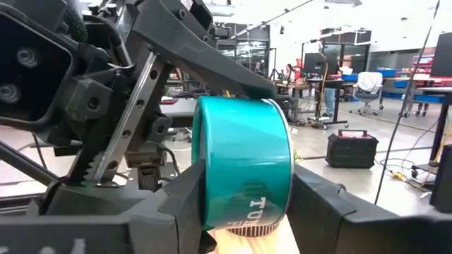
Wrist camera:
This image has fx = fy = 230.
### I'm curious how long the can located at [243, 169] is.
5.3 cm

